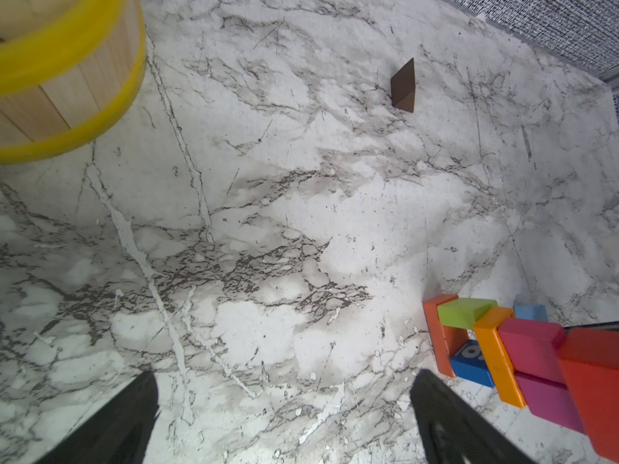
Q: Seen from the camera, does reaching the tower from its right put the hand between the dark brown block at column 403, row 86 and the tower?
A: no
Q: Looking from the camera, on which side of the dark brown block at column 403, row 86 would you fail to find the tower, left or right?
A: left
